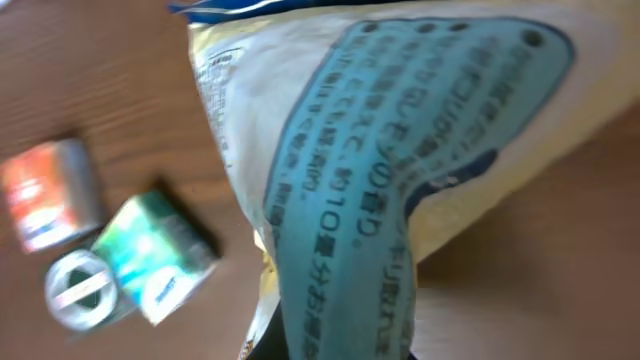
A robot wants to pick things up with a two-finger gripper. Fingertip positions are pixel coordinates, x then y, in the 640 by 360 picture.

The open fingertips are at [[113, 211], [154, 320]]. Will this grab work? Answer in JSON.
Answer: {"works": true}

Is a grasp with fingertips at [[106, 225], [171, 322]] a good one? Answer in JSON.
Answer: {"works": true}

